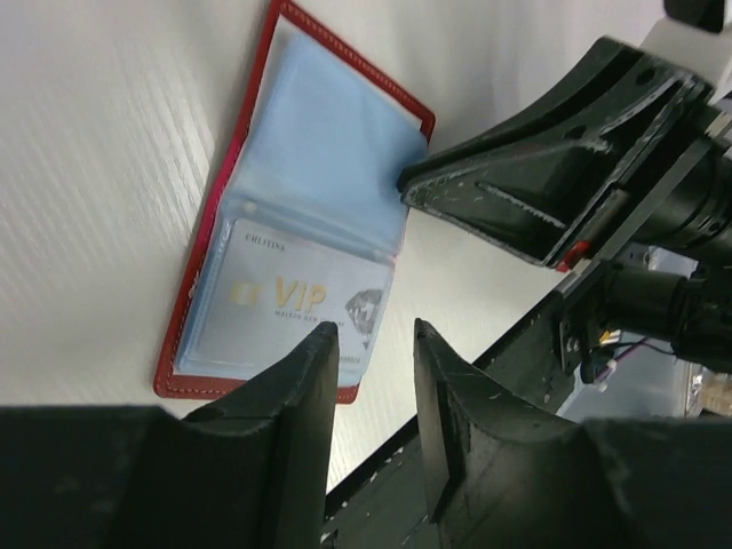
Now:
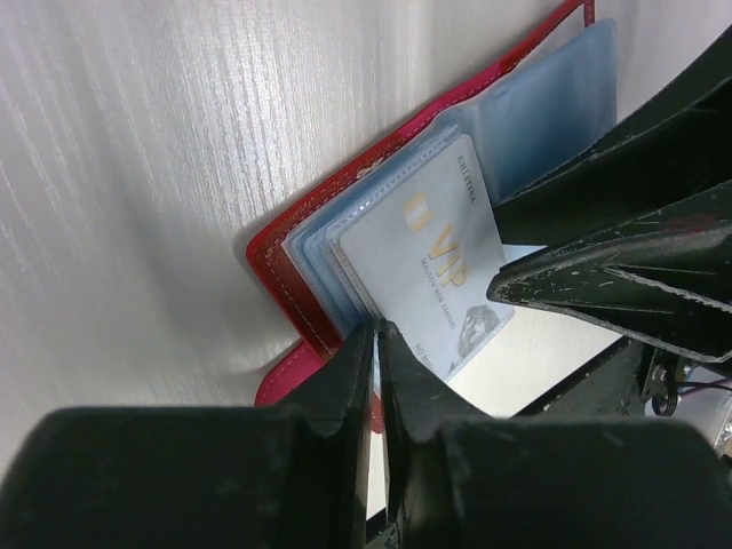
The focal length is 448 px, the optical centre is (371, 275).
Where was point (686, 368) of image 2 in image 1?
[603, 334]
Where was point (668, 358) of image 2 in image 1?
[579, 328]
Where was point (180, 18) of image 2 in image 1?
out of view
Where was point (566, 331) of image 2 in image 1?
[450, 324]
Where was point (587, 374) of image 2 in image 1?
[491, 359]
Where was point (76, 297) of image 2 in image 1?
out of view
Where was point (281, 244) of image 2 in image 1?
moved
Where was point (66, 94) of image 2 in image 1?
out of view
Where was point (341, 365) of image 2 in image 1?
on the gripper
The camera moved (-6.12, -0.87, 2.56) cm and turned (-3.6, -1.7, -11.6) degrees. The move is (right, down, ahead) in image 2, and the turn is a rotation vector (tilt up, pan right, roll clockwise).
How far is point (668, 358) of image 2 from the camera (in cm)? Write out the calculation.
Match in image 1: (579, 328)
Lens distortion: small
Without the rotation = (579, 328) rotated by (3.6, 1.7, 11.6) degrees = (581, 343)
Shift in x = 581 - 668 = -87 px
Pixels from centre = 581 - 371 = 210 px
Depth = (focal length * move right - pixels from centre * move ahead) / shift = (448 * (-6.12) - 210 * 2.56) / (-87) = (-2741.76 - 537.6) / (-87) = -3279.36 / (-87) = 37.7 cm
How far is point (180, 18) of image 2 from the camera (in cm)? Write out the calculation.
Match in image 1: out of view, so can't triangulate
Depth ≈ 9.2 cm
